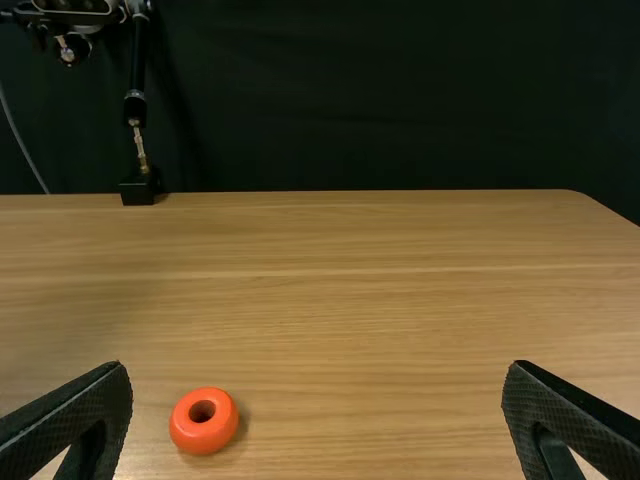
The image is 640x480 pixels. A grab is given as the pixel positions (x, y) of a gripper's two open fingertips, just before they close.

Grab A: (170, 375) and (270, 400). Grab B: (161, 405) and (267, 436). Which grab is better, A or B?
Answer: B

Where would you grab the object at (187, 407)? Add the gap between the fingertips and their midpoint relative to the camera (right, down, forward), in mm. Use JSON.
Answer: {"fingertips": [[154, 446], [253, 411]], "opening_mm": 65, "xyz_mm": [-71, 124, 256]}

